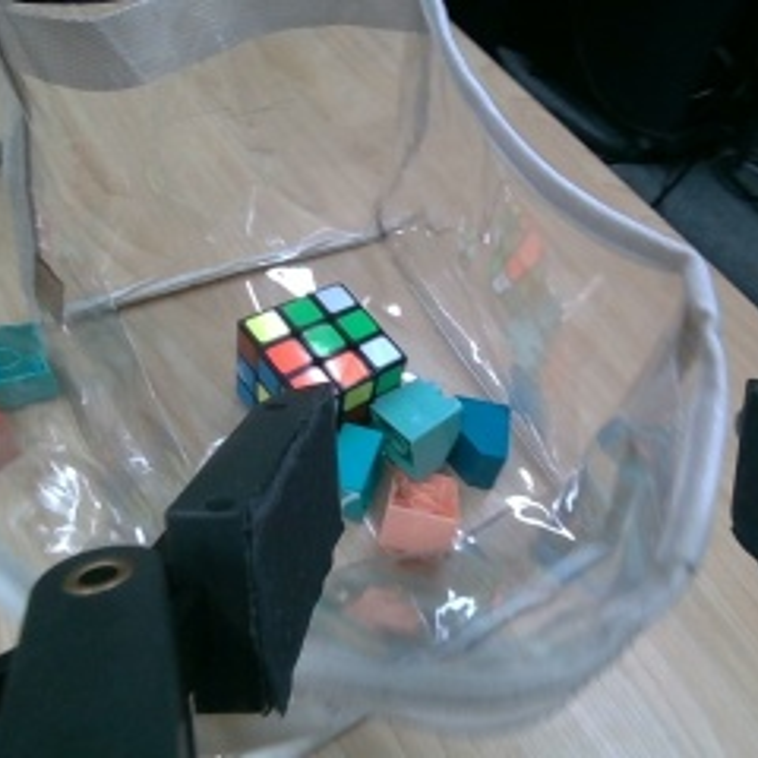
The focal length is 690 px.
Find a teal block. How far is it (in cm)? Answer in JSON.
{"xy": [418, 415], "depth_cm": 31.7}
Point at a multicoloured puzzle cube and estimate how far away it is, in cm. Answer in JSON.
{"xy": [314, 339], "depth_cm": 30.6}
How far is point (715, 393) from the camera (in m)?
0.157
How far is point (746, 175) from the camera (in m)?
1.891
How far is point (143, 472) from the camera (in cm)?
31.1
